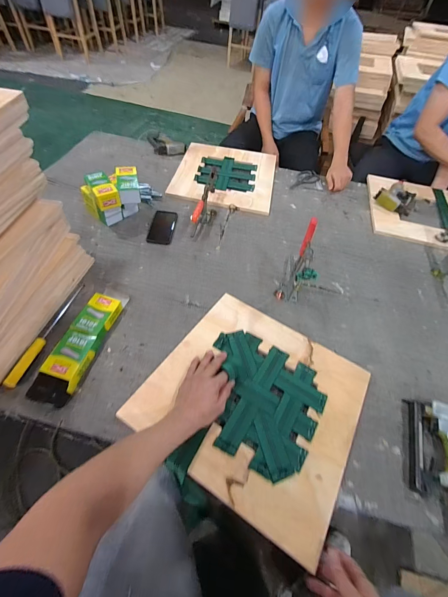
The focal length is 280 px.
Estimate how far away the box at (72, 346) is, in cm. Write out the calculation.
Edges: (113, 297), (43, 402)
True size across the line of sight ≈ 30.0 cm
Size in the image = sqrt((113 - 43)^2 + (402 - 297)^2) = 126 px
Depth = focal length * true size / size in the image = 280 * 30.0 / 126 = 66.7 cm
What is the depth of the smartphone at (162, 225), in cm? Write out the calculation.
Edges: (166, 211), (157, 244)
True size across the line of sight ≈ 12.0 cm
Size in the image = sqrt((166 - 157)^2 + (244 - 211)^2) = 34 px
Depth = focal length * true size / size in the image = 280 * 12.0 / 34 = 98.8 cm
